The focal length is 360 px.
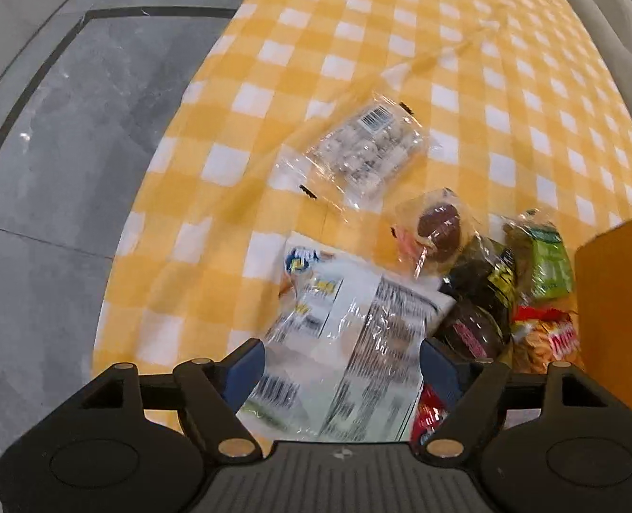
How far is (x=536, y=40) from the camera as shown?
0.362m

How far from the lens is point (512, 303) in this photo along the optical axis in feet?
0.646

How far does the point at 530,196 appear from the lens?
0.849 feet

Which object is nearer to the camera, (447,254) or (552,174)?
(447,254)

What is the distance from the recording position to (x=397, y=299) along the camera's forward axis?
171 mm

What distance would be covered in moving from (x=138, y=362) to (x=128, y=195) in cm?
55.2

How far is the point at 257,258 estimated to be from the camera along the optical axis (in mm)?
209

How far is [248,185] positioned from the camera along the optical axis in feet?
0.726

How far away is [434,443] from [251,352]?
75 mm

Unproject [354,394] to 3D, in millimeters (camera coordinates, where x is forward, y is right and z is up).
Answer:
(153, 17, -63)

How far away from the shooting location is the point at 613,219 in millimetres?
274

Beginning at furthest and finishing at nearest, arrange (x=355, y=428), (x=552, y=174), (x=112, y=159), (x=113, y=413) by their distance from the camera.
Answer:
(x=112, y=159) > (x=552, y=174) > (x=355, y=428) > (x=113, y=413)

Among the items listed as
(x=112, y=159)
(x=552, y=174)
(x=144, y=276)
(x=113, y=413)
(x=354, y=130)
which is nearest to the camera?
(x=113, y=413)

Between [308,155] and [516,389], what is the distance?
18.7 centimetres

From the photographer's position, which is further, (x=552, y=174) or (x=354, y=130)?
(x=552, y=174)

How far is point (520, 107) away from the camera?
295 millimetres

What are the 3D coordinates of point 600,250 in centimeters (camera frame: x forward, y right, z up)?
(21.8, 22.8, 0.6)

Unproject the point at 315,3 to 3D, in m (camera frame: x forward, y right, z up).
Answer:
(0.300, -0.006, 0.263)

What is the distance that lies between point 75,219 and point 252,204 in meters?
0.584

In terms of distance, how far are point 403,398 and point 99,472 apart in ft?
0.435

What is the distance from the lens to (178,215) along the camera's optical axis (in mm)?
211

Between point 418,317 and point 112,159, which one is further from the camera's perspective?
point 112,159

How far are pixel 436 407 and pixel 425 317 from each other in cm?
5.2
